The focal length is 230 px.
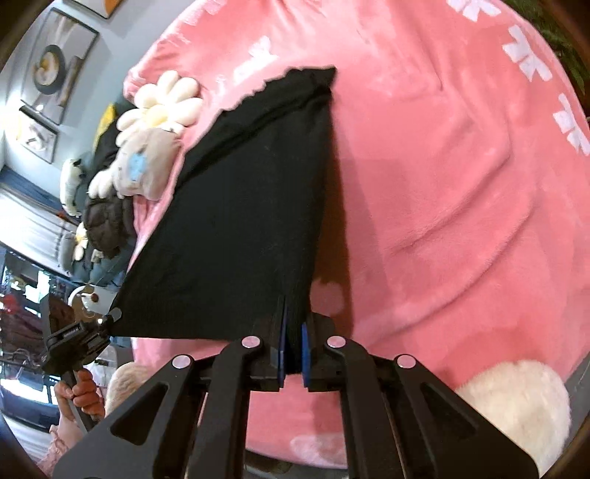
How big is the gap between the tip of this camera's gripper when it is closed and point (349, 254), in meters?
0.084

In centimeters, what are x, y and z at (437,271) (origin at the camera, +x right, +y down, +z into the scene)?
(11.2, 2.5, 15.1)

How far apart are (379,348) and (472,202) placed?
15.0 centimetres

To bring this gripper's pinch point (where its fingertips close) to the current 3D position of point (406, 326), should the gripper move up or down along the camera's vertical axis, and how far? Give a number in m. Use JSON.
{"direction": "down", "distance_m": 0.030}

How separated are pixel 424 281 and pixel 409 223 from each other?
52mm

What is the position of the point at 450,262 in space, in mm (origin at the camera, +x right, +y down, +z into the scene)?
(123, 18, 148)

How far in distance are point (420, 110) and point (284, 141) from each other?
0.598 ft

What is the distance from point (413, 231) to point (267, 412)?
228 millimetres

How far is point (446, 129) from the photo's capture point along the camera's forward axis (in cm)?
19.4

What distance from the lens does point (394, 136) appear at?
21.7 cm

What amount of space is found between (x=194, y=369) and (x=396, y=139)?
0.860 ft

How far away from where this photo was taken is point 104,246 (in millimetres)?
874

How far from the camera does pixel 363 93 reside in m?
0.270

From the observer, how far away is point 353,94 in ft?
0.915

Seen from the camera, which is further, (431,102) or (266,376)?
(431,102)

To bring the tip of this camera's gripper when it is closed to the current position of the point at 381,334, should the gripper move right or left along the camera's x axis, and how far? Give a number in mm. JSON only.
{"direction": "right", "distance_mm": 66}

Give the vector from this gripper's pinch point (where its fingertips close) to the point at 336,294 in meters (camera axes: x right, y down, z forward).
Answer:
(0.035, 0.011, 0.058)

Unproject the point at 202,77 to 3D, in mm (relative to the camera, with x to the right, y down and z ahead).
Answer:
(-421, -740, 780)

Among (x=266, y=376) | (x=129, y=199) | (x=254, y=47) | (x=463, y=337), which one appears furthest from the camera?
(x=129, y=199)

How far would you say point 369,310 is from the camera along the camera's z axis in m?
0.168

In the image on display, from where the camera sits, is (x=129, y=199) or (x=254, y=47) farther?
(x=129, y=199)

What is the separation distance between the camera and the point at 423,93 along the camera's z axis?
23.2 cm

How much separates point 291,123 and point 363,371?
29.9cm

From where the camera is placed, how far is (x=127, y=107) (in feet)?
2.790

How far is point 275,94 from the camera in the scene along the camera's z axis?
13.03 inches

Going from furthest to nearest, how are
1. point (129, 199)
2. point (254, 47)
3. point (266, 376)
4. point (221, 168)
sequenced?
point (129, 199) > point (254, 47) > point (221, 168) > point (266, 376)

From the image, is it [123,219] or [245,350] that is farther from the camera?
[123,219]
